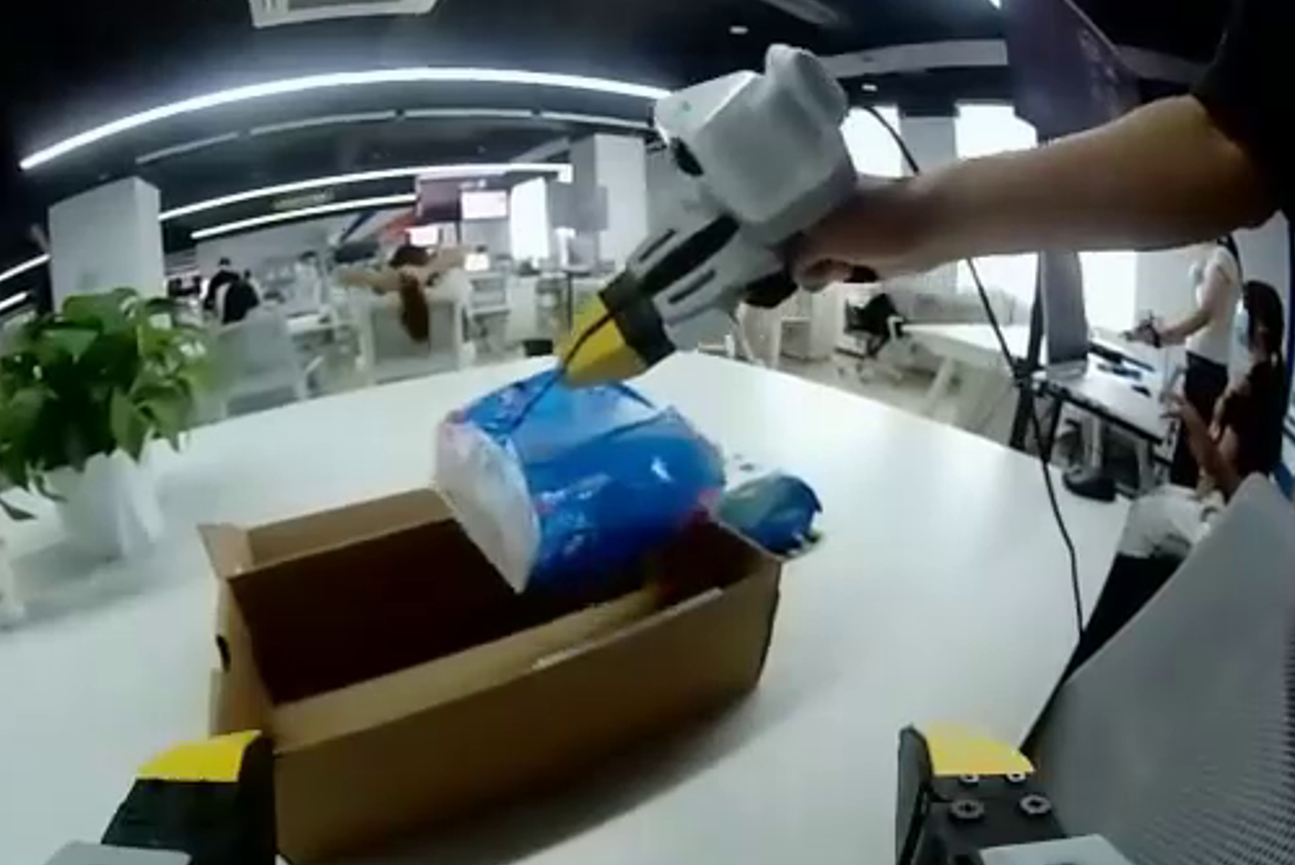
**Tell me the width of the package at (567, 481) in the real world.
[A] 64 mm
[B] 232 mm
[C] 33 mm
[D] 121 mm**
D

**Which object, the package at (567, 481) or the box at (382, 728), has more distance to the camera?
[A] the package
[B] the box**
A

